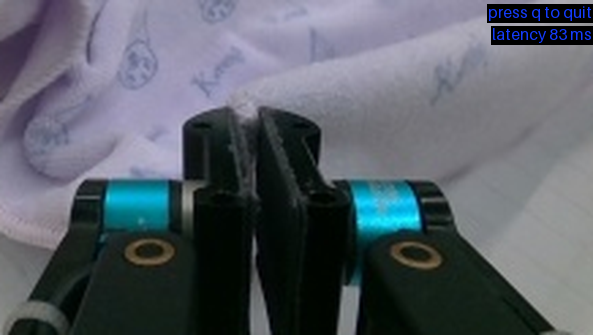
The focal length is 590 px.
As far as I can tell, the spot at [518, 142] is 11 inches from the camera.
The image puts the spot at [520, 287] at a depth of 9 inches.
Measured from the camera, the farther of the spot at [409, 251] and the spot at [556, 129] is the spot at [556, 129].
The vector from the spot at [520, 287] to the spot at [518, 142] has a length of 3 inches.
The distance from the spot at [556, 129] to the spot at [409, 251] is 9 inches.
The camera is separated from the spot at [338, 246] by 3 inches.
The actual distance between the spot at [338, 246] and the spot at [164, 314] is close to 1 inch.
